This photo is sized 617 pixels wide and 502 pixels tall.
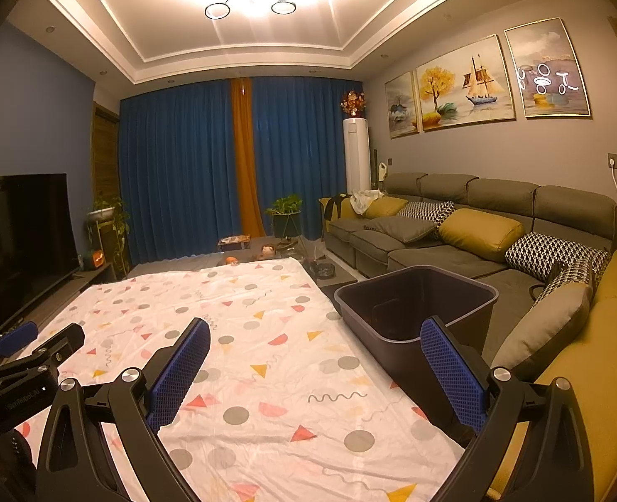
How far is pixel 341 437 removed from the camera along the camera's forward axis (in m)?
0.218

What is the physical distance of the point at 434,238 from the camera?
1798mm

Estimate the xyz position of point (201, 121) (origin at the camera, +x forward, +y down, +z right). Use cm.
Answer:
(285.8, -168.4, -140.3)

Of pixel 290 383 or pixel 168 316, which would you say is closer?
pixel 290 383

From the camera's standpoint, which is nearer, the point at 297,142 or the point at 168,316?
the point at 168,316

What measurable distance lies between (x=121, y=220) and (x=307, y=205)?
7.752ft

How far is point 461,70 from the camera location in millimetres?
1569

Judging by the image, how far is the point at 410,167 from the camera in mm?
2707

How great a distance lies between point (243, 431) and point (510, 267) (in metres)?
1.552

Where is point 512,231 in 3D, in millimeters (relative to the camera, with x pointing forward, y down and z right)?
(1203, -119, 1240)

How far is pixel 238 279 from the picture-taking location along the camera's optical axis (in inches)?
26.60

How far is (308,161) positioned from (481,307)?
10.927 feet

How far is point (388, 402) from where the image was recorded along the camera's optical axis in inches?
10.08

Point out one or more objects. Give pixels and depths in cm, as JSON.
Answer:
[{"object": "grey sofa", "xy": [461, 244], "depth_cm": 154.2}, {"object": "dark grey bin", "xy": [415, 306], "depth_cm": 51.8}]

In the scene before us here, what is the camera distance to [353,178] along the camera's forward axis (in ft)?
11.019

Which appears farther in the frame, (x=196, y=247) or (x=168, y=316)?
(x=196, y=247)

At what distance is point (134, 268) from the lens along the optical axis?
2891mm

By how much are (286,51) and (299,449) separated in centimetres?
356.0
